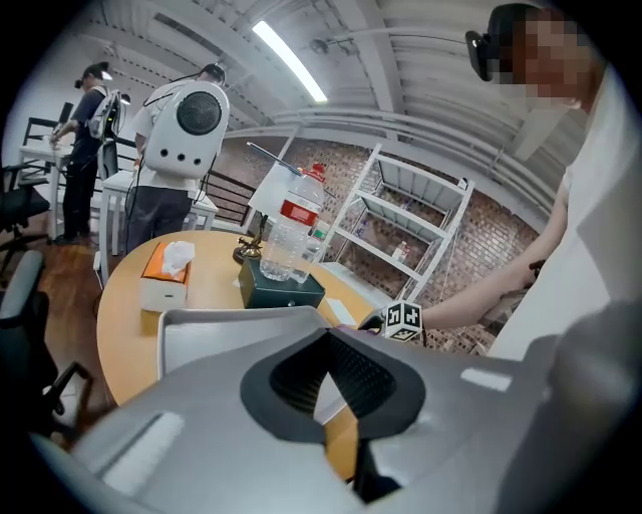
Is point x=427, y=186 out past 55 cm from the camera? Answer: Yes.
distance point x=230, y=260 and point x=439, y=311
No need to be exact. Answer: 67 cm.
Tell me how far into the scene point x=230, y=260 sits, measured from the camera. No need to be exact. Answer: 50 cm.
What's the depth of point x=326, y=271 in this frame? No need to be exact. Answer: 98 cm.
